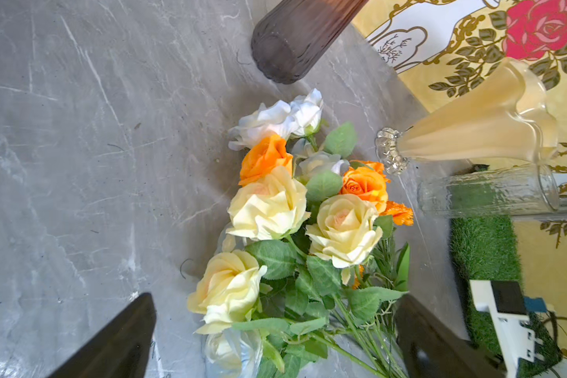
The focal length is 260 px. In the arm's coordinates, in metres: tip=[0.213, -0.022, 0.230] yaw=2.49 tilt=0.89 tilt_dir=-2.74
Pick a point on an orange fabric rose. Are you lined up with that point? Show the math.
Orange fabric rose: at (401, 213)
Spot straight below the gripper: (162, 261)
Offset right in the image: about 0.288 m
Offset up in the image: about 0.053 m
Image right, in the arm's axes = (cos(yaw), sin(yaw)) = (cos(2.49), sin(2.49)) = (-0.795, 0.606)
Image up, in the arm's axes = (-sin(yaw), cos(yaw)) = (-0.606, -0.795)
Move = offset right * image right + offset up * image up = 0.288 * (-0.795, 0.606) + 0.053 * (-0.606, -0.795) = (-0.261, 0.132) m
Target = tip + move = (0.213, -0.022) + (-0.261, 0.132) = (-0.048, 0.110) m
Distance to move = sqrt((-0.261)^2 + 0.132^2) = 0.292 m
Lined up (within 0.02 m)? 0.292 >= 0.02, so no
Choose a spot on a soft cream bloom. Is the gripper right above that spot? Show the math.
Soft cream bloom: at (268, 213)
Spot straight below the gripper: (162, 261)
Offset right in the image: about 0.077 m
Offset up in the image: about 0.045 m
Image right, in the arm's axes = (cos(yaw), sin(yaw)) = (cos(2.49), sin(2.49)) = (-0.795, 0.606)
Image up, in the arm's axes = (-sin(yaw), cos(yaw)) = (-0.606, -0.795)
Move = offset right * image right + offset up * image up = 0.077 * (-0.795, 0.606) + 0.045 * (-0.606, -0.795) = (-0.088, 0.011) m
Target = tip + move = (0.213, -0.022) + (-0.088, 0.011) = (0.125, -0.011) m
Distance to move = sqrt((-0.088)^2 + 0.011^2) = 0.089 m
Lined up (within 0.02 m)? 0.089 >= 0.02, so no
